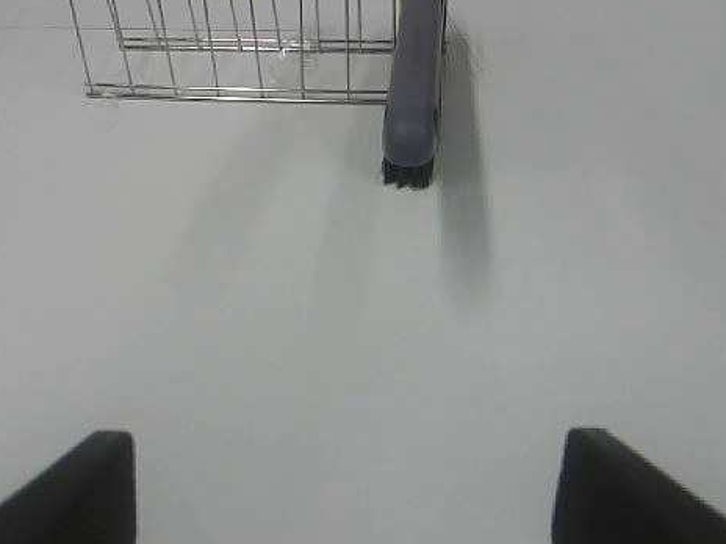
closest between the spot at (573,105) and the spot at (629,219):
spot at (629,219)
distance camera to the spot at (343,468) (centimeters):
39.3
true distance the spot at (343,468) to the spot at (0,68) (centimeters):
48.4
the spot at (509,8) depth value (centimeters):
73.4
viewer distance to the spot at (0,68) (centimeters):
66.2
depth of the spot at (86,540) (centimeters):
9.7
measured depth of the spot at (390,46) (centimeters):
69.5
distance between the spot at (509,8) and the spot at (629,219) (centimeters):
30.0
